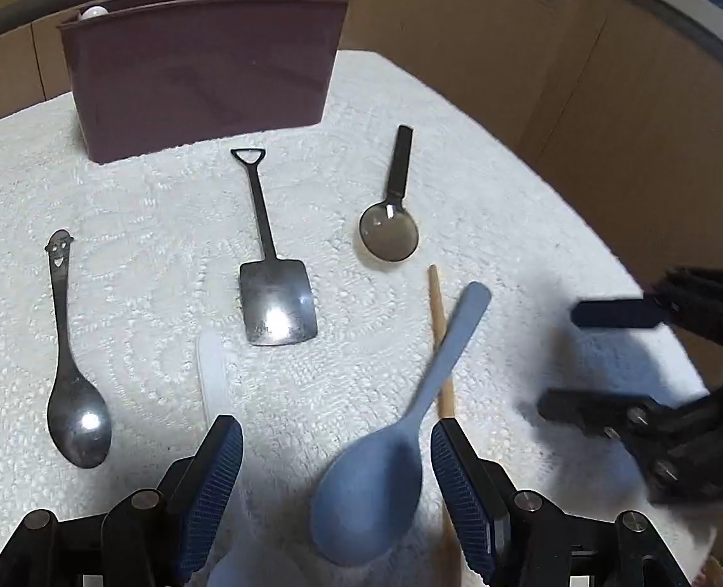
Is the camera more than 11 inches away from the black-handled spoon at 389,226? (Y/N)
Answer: N
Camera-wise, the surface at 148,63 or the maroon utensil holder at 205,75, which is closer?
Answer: surface at 148,63
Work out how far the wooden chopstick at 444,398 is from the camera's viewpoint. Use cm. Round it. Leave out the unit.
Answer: 16
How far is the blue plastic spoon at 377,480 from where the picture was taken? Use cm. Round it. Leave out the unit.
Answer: 13
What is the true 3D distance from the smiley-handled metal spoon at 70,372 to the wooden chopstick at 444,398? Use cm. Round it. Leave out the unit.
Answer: 16
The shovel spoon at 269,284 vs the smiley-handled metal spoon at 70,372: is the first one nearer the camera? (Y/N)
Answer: N
